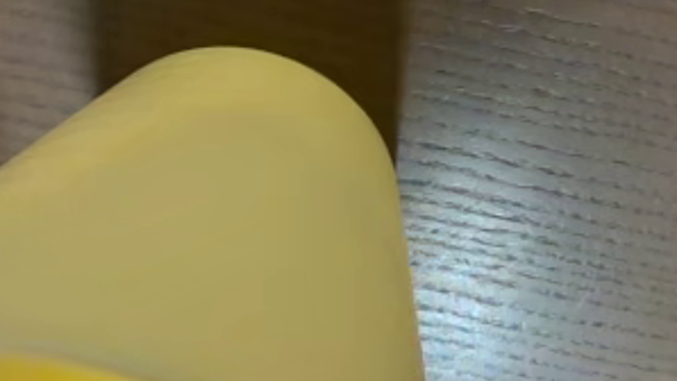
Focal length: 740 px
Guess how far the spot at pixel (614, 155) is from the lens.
The depth is 13.3 centimetres.
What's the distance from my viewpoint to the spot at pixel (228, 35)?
Roughly 12.9 centimetres.
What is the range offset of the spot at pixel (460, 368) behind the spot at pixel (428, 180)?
It's 2.7 centimetres farther away.
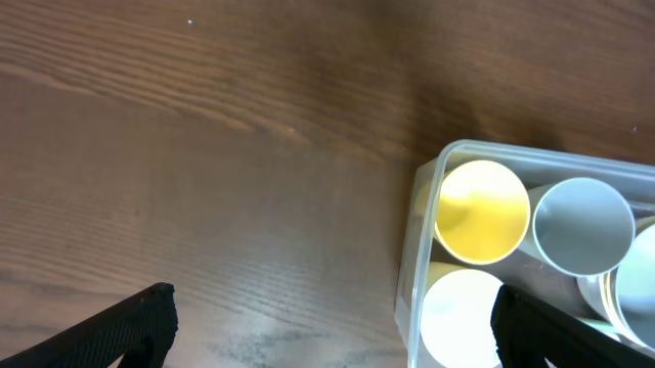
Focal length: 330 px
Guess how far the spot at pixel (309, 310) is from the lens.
The depth is 33.1 centimetres.
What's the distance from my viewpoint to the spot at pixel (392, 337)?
Roughly 33.5 centimetres.
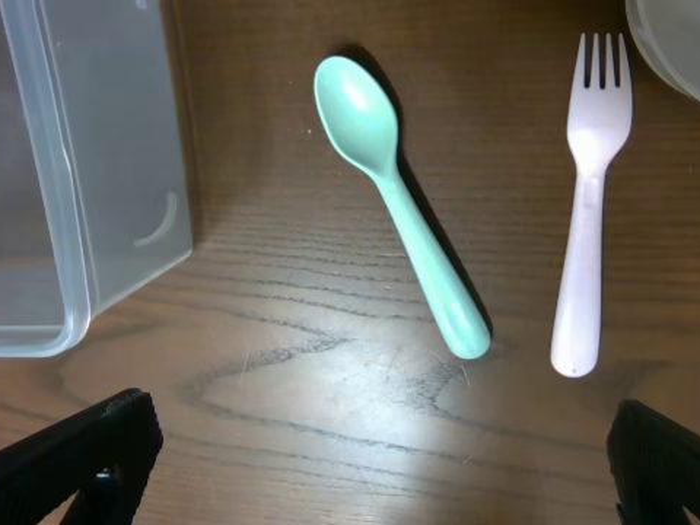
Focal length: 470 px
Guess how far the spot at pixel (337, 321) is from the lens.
The depth is 25.6 centimetres.
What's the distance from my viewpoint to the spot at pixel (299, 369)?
Roughly 26.9 centimetres.
